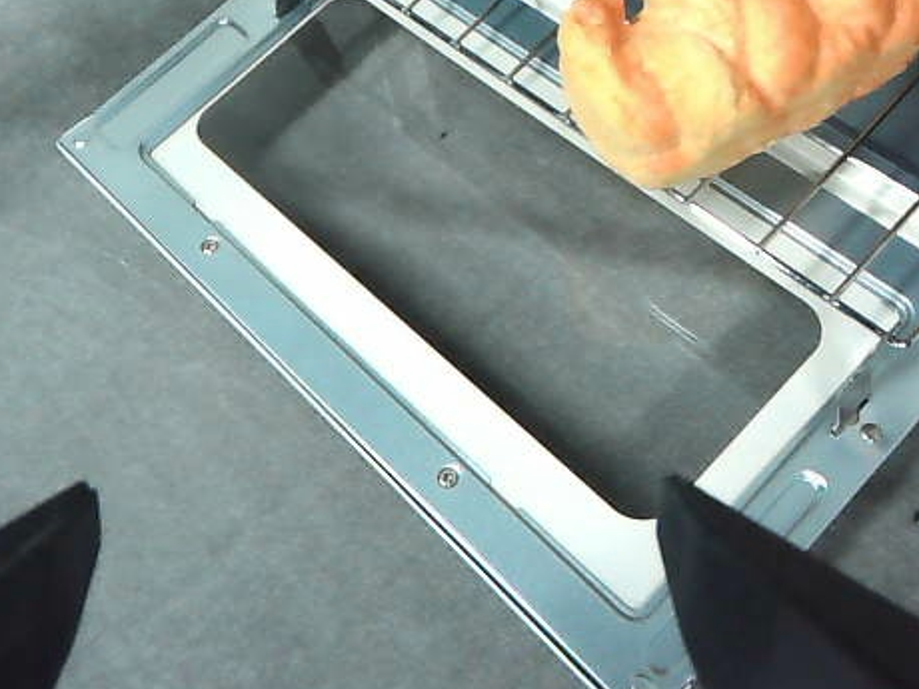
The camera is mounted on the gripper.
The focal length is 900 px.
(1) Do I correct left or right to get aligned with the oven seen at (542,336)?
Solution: right
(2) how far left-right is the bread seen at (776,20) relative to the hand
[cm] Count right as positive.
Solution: 9.6
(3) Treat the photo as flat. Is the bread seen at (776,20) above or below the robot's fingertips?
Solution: Above
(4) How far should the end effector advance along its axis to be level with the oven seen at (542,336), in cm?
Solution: 19.8
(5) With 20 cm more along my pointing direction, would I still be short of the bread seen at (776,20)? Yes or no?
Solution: No
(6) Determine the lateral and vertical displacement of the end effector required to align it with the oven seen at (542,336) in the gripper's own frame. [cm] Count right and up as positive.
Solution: (6.0, -6.2)
